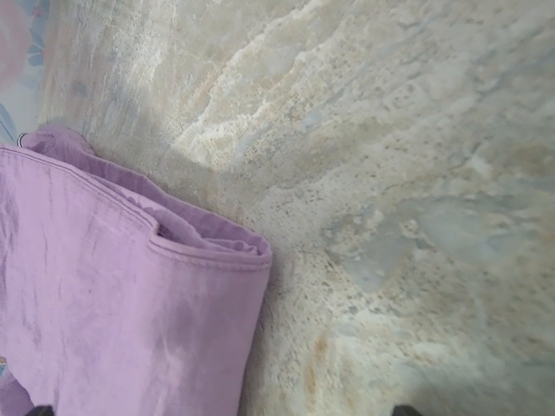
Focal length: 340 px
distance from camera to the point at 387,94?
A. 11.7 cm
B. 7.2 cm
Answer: A
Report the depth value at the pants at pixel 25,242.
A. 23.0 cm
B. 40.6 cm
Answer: A
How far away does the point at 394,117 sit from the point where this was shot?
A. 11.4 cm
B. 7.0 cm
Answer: A
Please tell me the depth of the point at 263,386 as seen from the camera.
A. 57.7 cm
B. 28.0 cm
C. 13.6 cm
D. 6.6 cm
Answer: C
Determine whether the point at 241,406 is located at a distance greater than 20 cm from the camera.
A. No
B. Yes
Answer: A
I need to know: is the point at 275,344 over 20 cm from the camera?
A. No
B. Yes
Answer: A
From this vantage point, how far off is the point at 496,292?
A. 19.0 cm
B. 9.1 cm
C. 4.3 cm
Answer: B
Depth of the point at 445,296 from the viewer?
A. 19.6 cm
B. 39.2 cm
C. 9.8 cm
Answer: C
